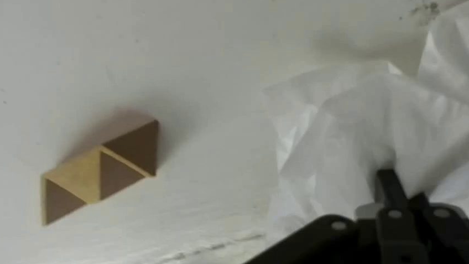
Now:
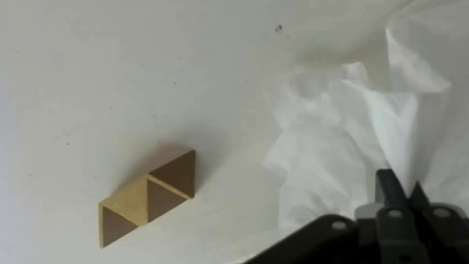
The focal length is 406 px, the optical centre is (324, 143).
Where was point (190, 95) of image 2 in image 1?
[155, 56]
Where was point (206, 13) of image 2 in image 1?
out of view
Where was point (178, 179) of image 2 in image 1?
[137, 154]
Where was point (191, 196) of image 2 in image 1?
[152, 173]
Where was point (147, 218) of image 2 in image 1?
[99, 195]
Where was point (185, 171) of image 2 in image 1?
[146, 144]
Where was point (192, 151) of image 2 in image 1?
[155, 122]
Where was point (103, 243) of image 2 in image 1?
[45, 221]
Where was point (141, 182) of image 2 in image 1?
[93, 155]
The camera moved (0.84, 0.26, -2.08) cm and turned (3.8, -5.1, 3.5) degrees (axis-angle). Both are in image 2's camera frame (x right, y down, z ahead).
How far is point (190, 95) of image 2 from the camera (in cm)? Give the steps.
Match in image 1: (155, 56)
Lens distortion: small
With the camera's turn undone = (155, 56) rotated by (-3.8, 5.1, -3.5) degrees = (194, 95)
Shift in x = 194 - 190 = 4 px, too small to triangulate
Estimated depth: about 19.4 cm
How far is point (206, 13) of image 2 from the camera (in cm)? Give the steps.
Match in image 1: out of view, so can't triangulate
Estimated depth: about 18.1 cm
